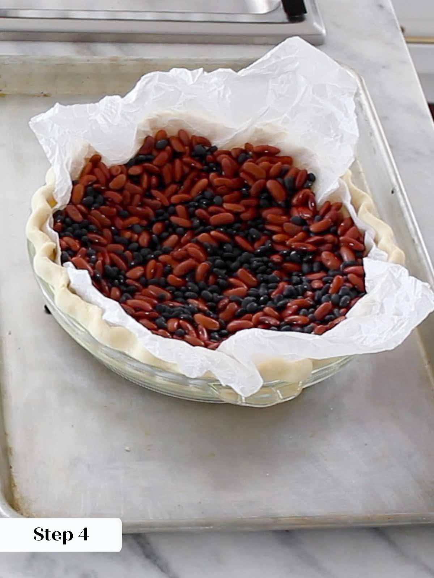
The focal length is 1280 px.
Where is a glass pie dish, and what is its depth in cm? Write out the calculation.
Location: (180, 380)
Edges: (52, 315), (293, 398)
Size in pixels = √((293 − 52)² + (398 − 315)²) = 255 px
Actual size ≈ 16.4 cm
Depth = focal length × actual size / size in pixels = 1280 × 16.4 / 255 = 82.3 cm
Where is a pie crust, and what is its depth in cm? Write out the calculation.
Location: (127, 336)
Edges: (34, 270), (402, 261)
Size in pixels = √((402 − 34)² + (270 − 261)²) = 368 px
Actual size ≈ 23.8 cm
Depth = focal length × actual size / size in pixels = 1280 × 23.8 / 368 = 82.8 cm
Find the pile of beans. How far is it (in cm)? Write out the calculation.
Location: (213, 241)
Edges: (58, 211), (363, 273)
Size in pixels = √((363 − 58)² + (273 − 211)²) = 311 px
Actual size ≈ 22.1 cm
Depth = focal length × actual size / size in pixels = 1280 × 22.1 / 311 = 91.0 cm
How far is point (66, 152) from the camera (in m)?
0.906
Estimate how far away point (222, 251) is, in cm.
91.8
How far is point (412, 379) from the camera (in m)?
0.900
